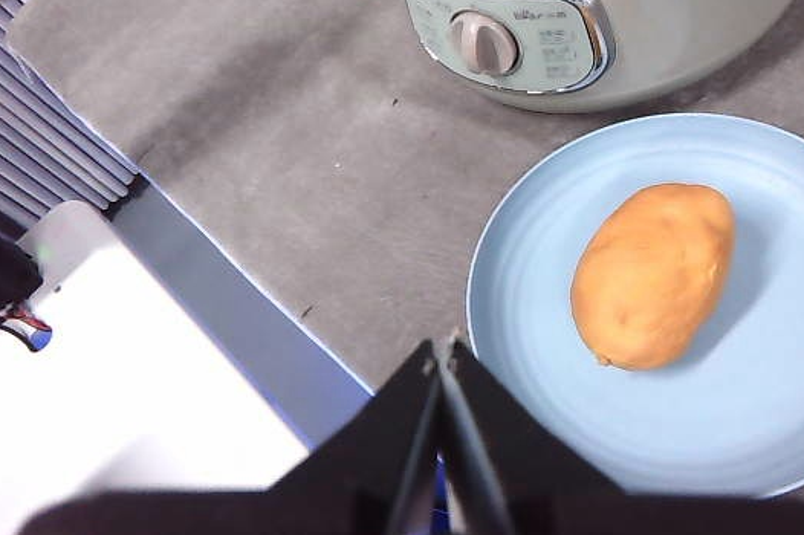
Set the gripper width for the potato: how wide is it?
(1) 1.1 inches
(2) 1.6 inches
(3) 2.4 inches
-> 3
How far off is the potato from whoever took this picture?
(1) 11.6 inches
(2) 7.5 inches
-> 1
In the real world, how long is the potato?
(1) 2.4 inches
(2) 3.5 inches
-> 2
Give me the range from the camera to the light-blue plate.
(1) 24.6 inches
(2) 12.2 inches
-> 2
